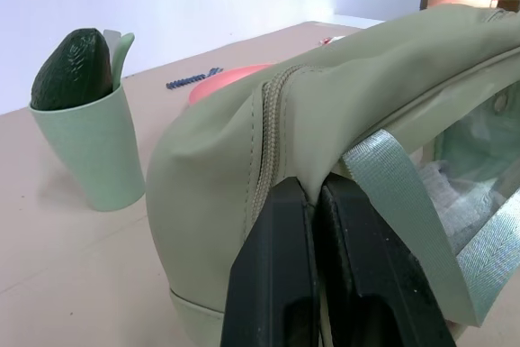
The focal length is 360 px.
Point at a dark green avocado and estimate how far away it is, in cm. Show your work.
Pixel: (72, 67)
Endpoints: (37, 74), (110, 63)
Span in pixels = √((110 − 37)² + (74 − 63)²) = 74 px
Actual span ≈ 5.5 cm
Distance = focal length × actual span / span in pixels = 360 × 5.5 / 74 = 26.8 cm
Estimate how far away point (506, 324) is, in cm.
20.5
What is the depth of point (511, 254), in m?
0.152
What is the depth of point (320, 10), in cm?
89.6
